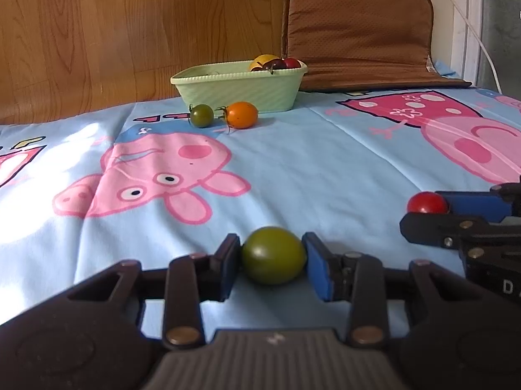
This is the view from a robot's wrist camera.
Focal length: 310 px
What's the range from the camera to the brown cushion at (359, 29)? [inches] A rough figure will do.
23 in.
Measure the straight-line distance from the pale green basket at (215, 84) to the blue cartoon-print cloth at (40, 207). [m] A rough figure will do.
0.23 m.
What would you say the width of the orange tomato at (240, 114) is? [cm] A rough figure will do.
4 cm.
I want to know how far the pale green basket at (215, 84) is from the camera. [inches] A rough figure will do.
14 in.
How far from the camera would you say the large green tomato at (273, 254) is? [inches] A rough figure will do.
5 in.
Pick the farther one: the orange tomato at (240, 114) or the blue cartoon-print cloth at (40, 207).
The orange tomato.
